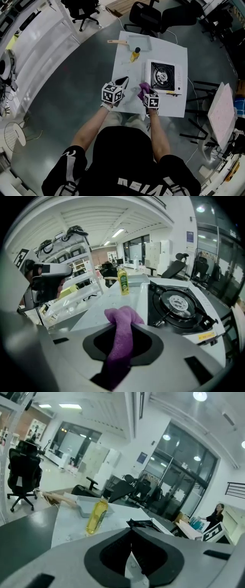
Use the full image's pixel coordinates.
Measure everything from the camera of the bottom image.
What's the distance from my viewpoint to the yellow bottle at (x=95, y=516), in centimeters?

29

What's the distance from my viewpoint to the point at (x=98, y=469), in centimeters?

309

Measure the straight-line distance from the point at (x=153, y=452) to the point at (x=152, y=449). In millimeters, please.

135

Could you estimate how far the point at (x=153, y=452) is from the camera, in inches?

126

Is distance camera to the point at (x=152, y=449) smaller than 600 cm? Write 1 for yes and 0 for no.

1

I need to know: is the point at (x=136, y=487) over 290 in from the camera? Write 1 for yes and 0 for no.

0

